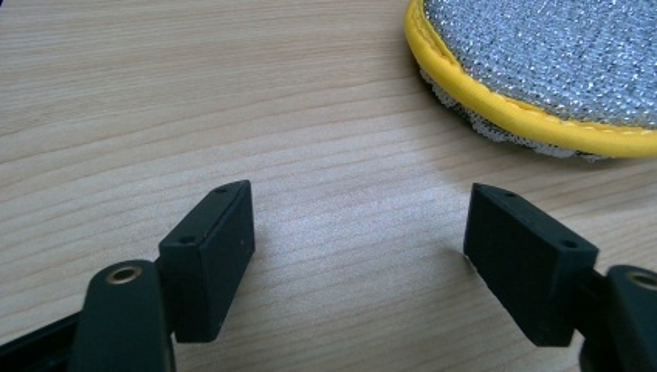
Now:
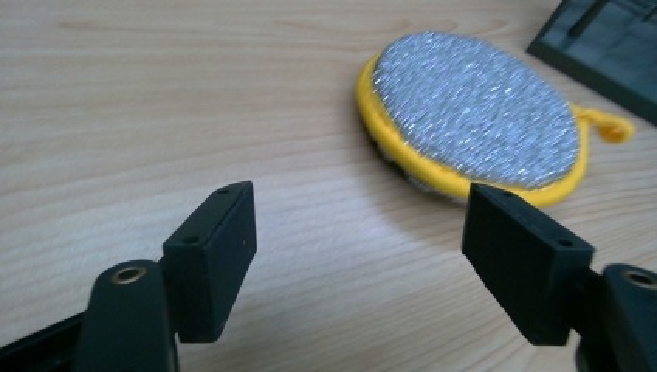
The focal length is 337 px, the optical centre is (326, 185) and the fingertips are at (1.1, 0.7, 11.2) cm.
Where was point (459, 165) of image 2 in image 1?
[547, 98]
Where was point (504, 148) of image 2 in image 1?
[613, 73]
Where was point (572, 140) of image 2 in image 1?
out of view
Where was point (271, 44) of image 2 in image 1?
out of view
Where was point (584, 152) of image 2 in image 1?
out of view
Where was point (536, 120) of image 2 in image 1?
out of view
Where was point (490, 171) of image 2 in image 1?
[594, 103]
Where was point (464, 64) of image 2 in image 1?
out of view
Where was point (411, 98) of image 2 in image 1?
[475, 20]
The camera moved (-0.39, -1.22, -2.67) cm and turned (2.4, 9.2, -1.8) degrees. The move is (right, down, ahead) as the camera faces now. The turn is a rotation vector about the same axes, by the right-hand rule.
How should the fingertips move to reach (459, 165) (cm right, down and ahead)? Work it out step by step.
Same point in image 1: (547, 98)
Lens distortion: small
Without the rotation = (547, 98) rotated by (-2.4, -9.2, 1.8) degrees = (477, 125)
Parallax in y = 125 - 165 = -40 px
Pixels from centre = 125 - 185 = -60 px
Depth = (focal length × move down - pixels from centre × move ahead) / parallax = (337 × (-1.22) - (-60) × (-2.67)) / (-40) = (-411.14 - 160.2) / (-40) = -571.34 / (-40) = 14.3 cm
Right of the camera = (x - centre x) × depth / focal length = (459 - 326) × 14.3 / 337 = 5.6 cm
Down from the camera = (y - centre y) × depth / focal length = (165 - 185) × 14.3 / 337 = -0.8 cm
Offset = (right, down, depth) - fingertips = (5.6, -0.8, 14.3) - (1.1, 0.7, 11.2) = (4.5, -1.5, 3.1) cm
Between the fingers? no
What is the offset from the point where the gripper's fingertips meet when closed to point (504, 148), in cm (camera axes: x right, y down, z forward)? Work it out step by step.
Same point in image 1: (613, 73)
Lens distortion: small
Without the rotation = (613, 73) rotated by (-2.4, -9.2, 1.8) degrees = (530, 107)
Parallax in y = 107 - 148 = -41 px
Pixels from centre = 107 - 185 = -78 px
Depth = (focal length × move down - pixels from centre × move ahead) / parallax = (337 × (-1.22) - (-78) × (-2.67)) / (-41) = (-411.14 - 208.26) / (-41) = -619.4 / (-41) = 15.1 cm
Right of the camera = (x - centre x) × depth / focal length = (504 - 326) × 15.1 / 337 = 8.0 cm
Down from the camera = (y - centre y) × depth / focal length = (148 - 185) × 15.1 / 337 = -1.7 cm
Offset = (right, down, depth) - fingertips = (8.0, -1.7, 15.1) - (1.1, 0.7, 11.2) = (6.9, -2.4, 3.9) cm
Between the fingers? no
